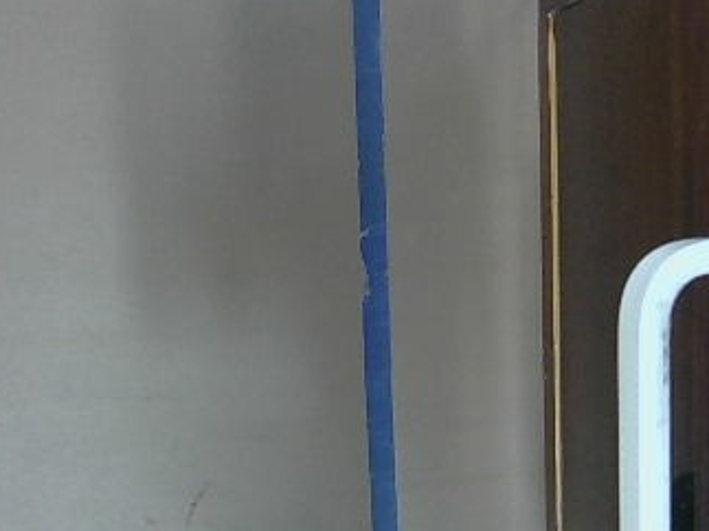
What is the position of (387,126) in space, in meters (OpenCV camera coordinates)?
(0.012, -0.050, 0.373)

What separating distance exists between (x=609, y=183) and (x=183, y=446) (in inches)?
6.84

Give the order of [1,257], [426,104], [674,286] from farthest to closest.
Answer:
[426,104]
[1,257]
[674,286]

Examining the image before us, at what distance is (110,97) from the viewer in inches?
14.02

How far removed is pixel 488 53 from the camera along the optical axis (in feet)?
1.24

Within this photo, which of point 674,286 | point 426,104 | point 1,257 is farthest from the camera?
point 426,104

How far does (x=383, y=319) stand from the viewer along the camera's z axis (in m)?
0.38

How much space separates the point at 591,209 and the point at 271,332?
0.12 metres

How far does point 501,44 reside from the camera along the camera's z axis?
0.38m

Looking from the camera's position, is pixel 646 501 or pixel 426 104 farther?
pixel 426 104

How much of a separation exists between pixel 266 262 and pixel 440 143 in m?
0.08

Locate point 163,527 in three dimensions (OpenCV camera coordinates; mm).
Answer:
(-69, 95, 364)

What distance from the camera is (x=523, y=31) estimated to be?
38.0 centimetres

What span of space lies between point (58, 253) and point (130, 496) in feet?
0.30

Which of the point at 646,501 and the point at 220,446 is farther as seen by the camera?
the point at 220,446

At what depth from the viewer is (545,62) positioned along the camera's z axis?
14.76 inches

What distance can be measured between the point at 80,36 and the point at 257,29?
2.38 inches

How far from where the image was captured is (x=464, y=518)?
0.38 m

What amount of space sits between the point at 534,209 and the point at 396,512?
12.5cm

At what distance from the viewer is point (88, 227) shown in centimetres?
35.6

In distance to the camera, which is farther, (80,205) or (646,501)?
(80,205)

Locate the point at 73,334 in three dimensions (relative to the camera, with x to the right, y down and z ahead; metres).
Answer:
(-0.098, 0.024, 0.357)

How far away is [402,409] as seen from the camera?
1.239ft
